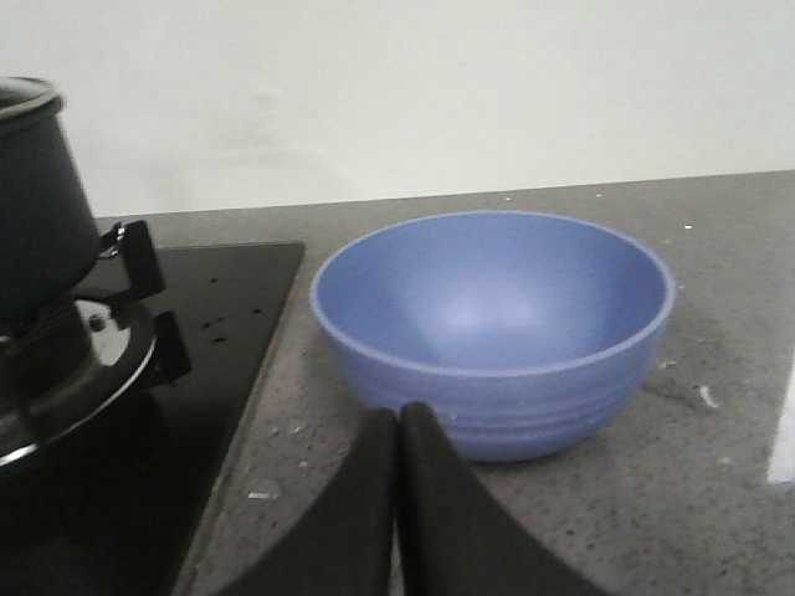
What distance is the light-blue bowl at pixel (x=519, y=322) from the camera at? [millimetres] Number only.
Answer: 327
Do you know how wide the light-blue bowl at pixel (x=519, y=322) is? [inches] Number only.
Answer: 4.7
